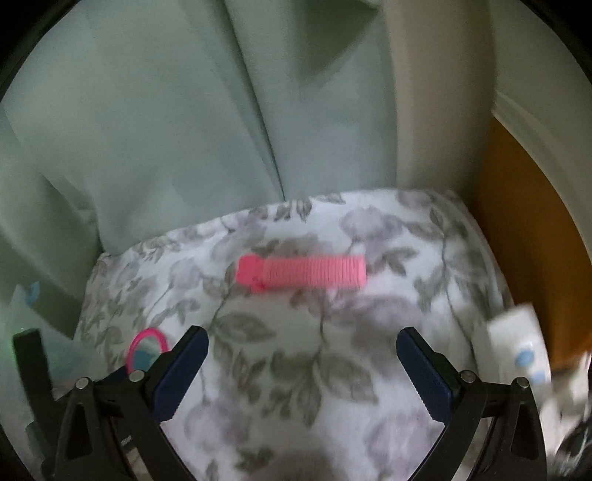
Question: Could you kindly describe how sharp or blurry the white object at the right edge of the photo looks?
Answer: Somewhat blurry

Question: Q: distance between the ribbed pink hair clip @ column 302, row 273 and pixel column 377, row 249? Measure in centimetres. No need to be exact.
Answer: 7 centimetres

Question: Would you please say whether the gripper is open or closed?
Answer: It is open

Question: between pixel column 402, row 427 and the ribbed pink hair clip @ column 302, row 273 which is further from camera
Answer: The ribbed pink hair clip @ column 302, row 273

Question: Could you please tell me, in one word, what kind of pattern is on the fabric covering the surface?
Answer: Floral

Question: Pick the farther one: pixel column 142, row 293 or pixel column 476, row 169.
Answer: Pixel column 142, row 293

